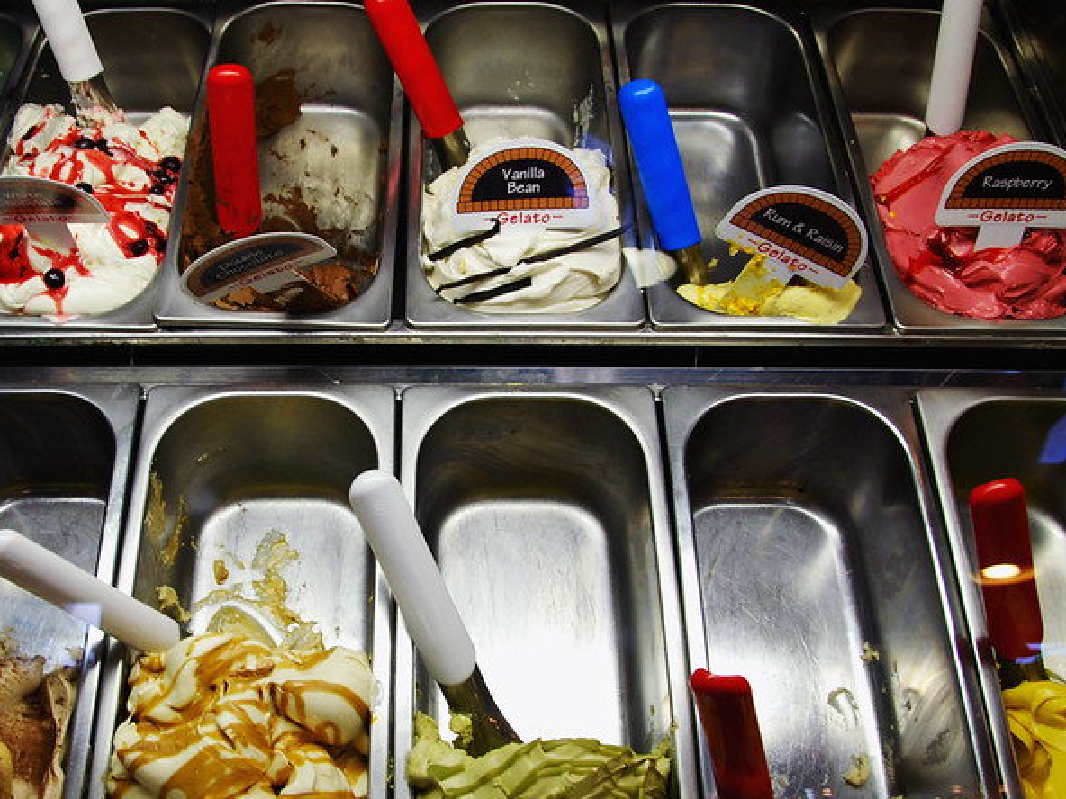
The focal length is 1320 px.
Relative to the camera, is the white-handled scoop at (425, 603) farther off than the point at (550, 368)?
no
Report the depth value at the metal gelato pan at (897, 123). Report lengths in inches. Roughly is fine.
44 in
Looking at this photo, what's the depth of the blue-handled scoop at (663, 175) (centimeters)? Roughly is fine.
89 cm
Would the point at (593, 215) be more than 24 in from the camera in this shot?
yes
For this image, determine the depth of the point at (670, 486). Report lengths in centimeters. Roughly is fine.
80 cm
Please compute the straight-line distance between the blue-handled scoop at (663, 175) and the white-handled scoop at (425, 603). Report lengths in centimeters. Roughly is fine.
37 cm
